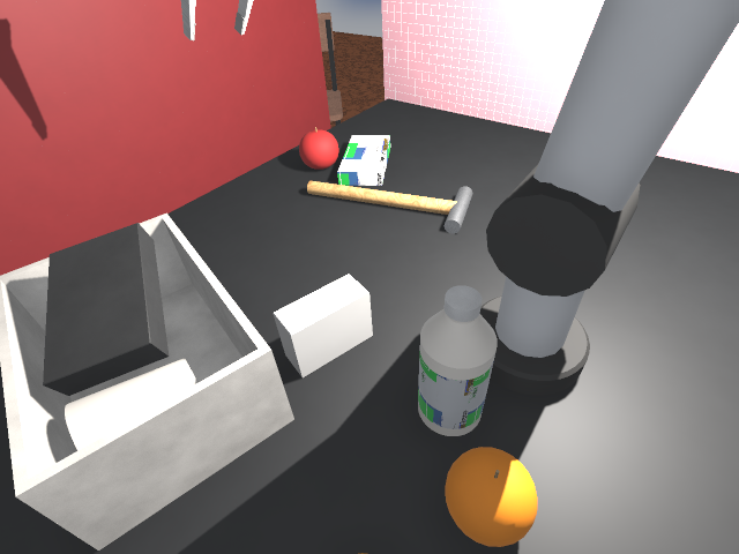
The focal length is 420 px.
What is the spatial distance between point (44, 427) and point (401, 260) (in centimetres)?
46.4

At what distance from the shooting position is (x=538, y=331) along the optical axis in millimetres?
432

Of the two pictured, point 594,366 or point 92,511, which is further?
point 594,366

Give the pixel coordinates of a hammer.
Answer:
(401, 201)

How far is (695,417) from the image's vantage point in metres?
0.434

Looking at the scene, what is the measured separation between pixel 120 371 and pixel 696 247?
0.778 m

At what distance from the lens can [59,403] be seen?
446 millimetres

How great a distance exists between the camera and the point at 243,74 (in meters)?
1.086

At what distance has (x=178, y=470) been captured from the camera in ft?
1.259

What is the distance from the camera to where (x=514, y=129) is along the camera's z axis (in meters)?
0.980

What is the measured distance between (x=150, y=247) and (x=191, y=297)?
13.9 centimetres

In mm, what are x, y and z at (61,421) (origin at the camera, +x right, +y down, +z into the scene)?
(-309, 146, 424)

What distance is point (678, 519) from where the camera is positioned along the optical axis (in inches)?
14.40

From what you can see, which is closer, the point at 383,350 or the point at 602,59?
the point at 602,59

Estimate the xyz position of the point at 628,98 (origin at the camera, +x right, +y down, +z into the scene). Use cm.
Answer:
(16.6, -11.4, 26.9)

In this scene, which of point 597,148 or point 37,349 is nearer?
point 597,148

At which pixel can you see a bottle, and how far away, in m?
(455, 364), 0.357 m

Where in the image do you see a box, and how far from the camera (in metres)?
(325, 323), 0.469 metres

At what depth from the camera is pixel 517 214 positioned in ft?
1.140

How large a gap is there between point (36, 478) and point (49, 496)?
2.0 centimetres
